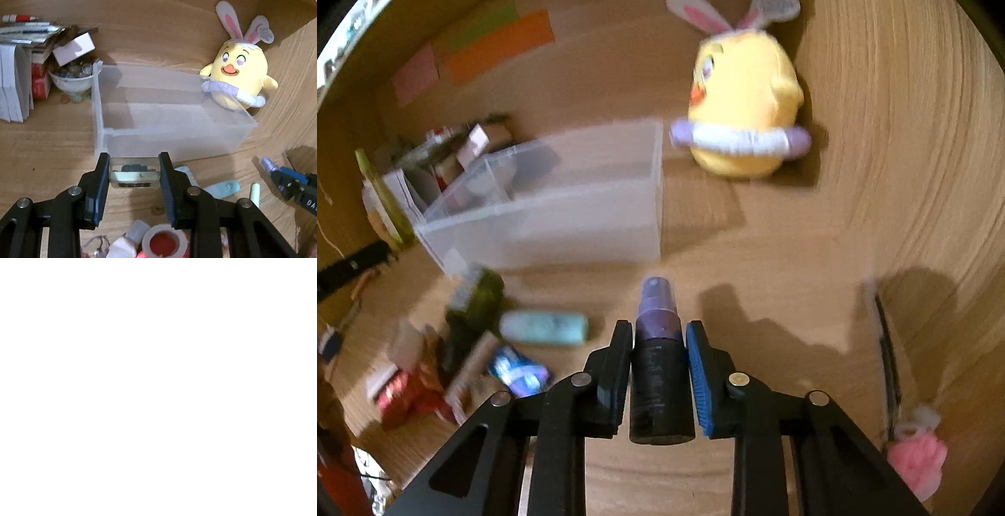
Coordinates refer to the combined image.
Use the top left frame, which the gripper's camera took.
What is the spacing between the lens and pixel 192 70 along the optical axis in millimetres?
468

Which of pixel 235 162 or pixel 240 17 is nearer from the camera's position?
pixel 235 162

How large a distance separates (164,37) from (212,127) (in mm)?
267

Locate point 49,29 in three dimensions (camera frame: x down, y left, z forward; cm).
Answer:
(-14.8, 16.1, 19.5)

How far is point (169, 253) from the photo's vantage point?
0.141 meters

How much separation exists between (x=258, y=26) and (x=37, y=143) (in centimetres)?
55.6

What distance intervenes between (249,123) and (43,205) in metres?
0.314

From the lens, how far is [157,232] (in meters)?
0.136

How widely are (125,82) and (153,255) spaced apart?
0.907ft

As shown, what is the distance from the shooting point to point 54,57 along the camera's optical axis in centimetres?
26.1

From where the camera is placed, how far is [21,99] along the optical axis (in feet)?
0.666

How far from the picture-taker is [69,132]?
247 mm

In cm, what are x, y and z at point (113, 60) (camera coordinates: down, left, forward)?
(-15.8, 10.1, 37.1)

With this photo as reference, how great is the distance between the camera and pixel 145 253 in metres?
0.121

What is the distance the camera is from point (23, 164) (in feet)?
0.589

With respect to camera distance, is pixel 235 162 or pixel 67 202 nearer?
pixel 67 202

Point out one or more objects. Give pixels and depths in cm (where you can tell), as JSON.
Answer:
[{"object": "clear plastic bin", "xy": [107, 111]}, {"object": "yellow plush chick", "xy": [239, 77], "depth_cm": 35.8}, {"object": "small clear rectangular box", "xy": [134, 177]}, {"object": "tape roll", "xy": [164, 243], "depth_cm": 14.8}]
